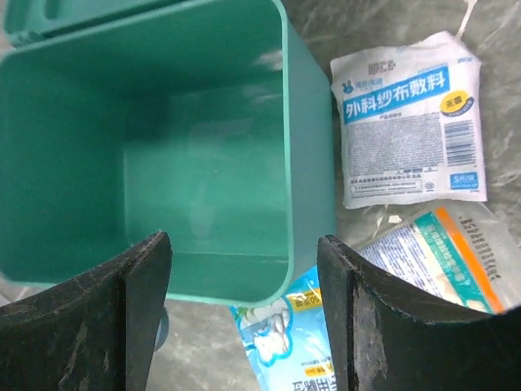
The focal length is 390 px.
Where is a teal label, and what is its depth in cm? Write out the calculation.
Location: (449, 258)
Edges: (423, 216), (474, 300)
Size in pixels = sqrt((474 - 423)^2 + (300 - 216)^2) = 98 px
True size ≈ 6.0 cm
Depth = focal length * true size / size in pixels = 390 * 6.0 / 98 = 23.9 cm
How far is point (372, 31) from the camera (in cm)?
28.3
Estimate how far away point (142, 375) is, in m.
0.117
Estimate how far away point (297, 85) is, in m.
0.190
